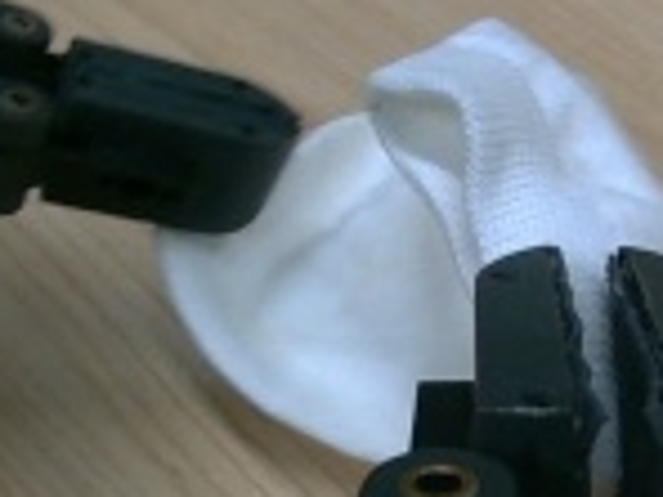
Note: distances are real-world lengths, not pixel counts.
the point at (347, 338) ↔ the point at (96, 208) distance:
4.7cm.
the point at (297, 158) distance from the point at (96, 351):
6.5cm.
the point at (320, 235) depth estimate:
16.9cm.
the point at (356, 485) distance to camera:
17.2cm.
